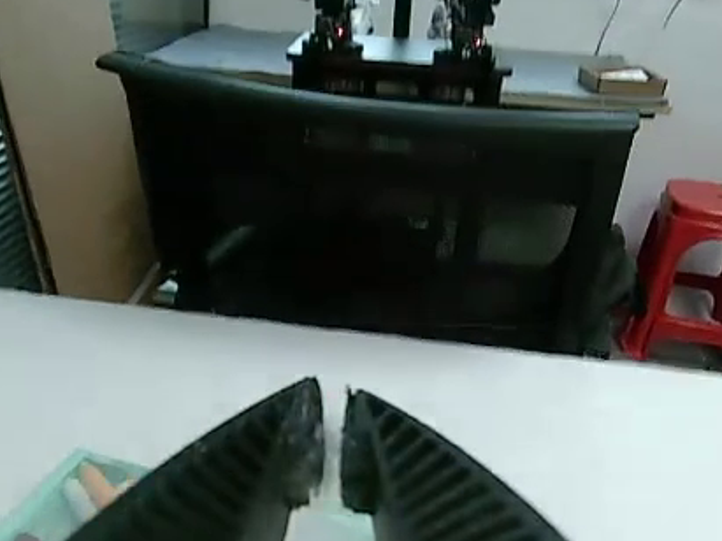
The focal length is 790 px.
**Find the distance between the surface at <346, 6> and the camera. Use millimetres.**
1190 millimetres

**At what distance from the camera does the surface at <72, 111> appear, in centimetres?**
125.3 centimetres

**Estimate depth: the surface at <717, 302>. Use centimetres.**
183.8 centimetres

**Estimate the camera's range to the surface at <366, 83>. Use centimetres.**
123.7 centimetres

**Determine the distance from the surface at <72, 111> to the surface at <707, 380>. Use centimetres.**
102.7 centimetres

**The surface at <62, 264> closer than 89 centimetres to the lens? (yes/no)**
no

